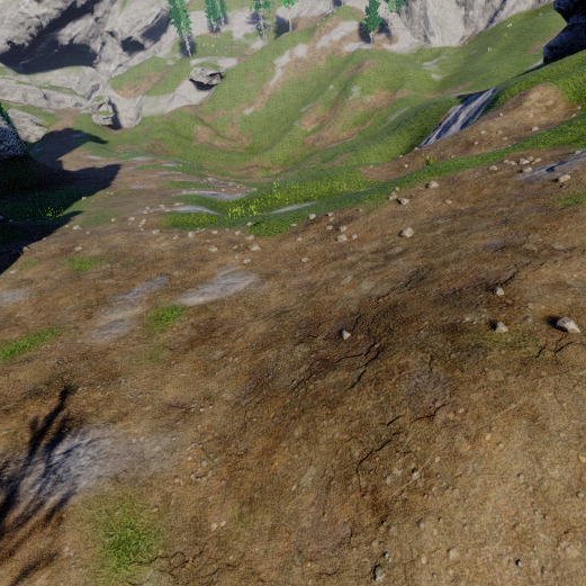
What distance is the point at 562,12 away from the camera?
82.0 ft

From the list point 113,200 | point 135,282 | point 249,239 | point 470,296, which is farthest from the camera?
point 113,200

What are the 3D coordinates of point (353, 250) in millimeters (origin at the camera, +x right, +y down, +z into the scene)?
(1586, -1127, 9173)

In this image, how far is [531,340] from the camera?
427 centimetres

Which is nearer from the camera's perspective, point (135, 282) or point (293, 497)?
point (293, 497)

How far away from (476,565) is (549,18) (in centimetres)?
7171

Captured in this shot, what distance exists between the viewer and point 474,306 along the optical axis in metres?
5.17

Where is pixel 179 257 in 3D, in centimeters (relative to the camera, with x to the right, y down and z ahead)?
(-366, -121, 1191)

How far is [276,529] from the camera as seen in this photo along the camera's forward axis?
4483mm

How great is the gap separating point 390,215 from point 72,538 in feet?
30.5

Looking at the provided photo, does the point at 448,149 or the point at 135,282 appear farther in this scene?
the point at 448,149

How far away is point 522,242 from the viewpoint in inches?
250

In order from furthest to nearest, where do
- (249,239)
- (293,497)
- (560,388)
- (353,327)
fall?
(249,239), (353,327), (293,497), (560,388)

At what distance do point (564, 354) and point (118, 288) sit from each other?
10.4 m

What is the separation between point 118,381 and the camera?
735cm

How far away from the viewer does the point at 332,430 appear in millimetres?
4848

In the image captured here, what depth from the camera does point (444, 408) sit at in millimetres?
4127

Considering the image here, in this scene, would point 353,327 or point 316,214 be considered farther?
point 316,214

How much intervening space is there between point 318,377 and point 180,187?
2587cm

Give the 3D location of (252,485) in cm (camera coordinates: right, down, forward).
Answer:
(-52, 255, 503)

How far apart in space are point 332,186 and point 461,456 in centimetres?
1660

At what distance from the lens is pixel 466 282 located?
19.2 ft

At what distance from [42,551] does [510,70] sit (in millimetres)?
59162
